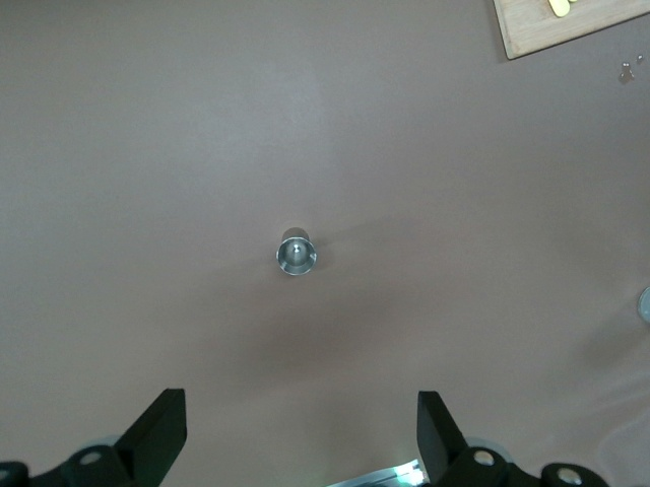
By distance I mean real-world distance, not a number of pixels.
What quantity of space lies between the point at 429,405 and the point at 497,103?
564 mm

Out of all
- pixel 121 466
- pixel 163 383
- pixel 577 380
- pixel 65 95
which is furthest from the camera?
pixel 577 380

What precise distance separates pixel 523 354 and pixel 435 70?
19.06 inches

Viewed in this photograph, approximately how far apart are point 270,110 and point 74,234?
12.97 inches

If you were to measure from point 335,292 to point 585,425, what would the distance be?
0.527 metres

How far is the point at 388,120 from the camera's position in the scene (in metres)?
0.572

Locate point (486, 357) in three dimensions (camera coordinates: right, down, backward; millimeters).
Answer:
(267, 185, -660)

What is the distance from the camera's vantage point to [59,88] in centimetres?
51.8

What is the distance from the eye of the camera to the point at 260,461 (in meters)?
0.649

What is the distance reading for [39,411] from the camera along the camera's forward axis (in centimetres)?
59.4

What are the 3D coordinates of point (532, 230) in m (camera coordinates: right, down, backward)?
(0.327, -0.027, -0.627)

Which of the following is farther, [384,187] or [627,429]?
[627,429]

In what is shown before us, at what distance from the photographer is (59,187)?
0.540m

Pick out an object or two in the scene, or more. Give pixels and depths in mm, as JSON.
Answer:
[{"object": "small metal jigger", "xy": [297, 252], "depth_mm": 497}]

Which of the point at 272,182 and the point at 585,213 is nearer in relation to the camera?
the point at 272,182

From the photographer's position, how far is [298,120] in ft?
1.834

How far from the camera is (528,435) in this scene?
697mm

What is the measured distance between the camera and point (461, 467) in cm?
10.0
